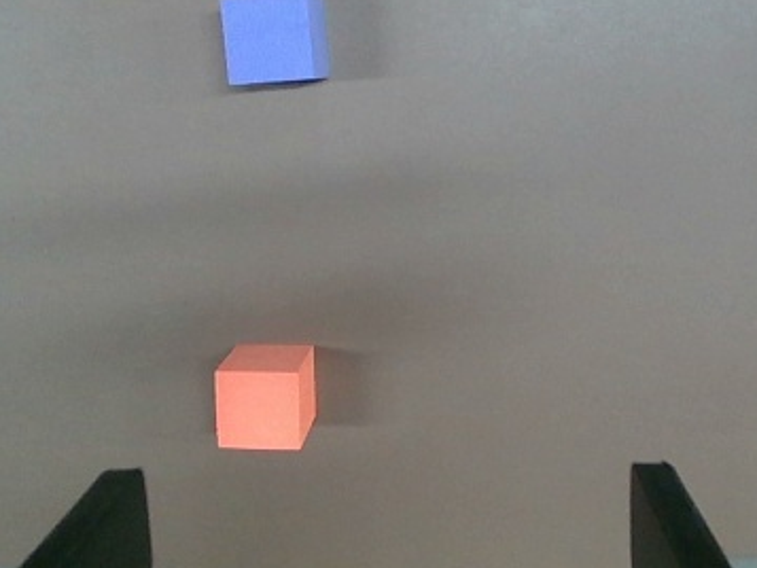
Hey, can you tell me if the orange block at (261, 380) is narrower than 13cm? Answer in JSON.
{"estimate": true}
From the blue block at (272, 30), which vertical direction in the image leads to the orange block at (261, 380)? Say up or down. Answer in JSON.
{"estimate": "down"}
